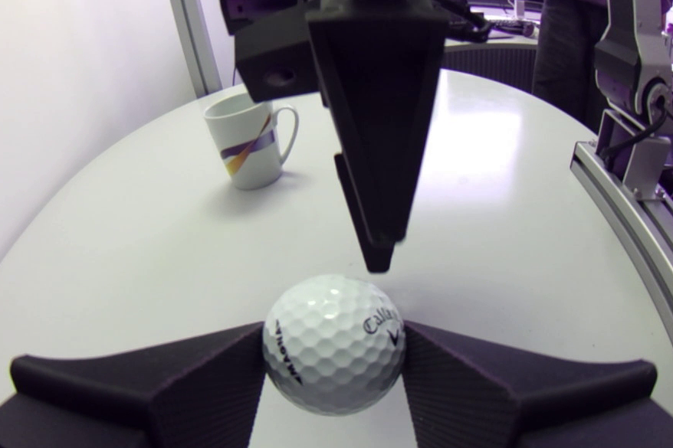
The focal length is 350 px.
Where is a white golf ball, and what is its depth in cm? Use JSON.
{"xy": [334, 326], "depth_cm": 11.2}
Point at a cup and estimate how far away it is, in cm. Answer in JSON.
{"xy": [239, 119], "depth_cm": 33.8}
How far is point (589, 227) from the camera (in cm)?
27.7
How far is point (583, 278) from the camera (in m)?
0.24
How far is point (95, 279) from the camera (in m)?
0.33
